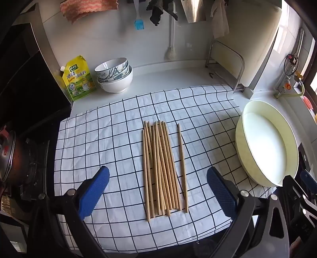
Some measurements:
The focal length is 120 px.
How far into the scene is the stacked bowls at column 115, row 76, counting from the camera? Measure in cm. 33.8
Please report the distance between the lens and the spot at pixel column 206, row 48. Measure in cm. 43.8
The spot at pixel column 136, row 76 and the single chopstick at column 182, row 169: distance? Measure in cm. 42.0
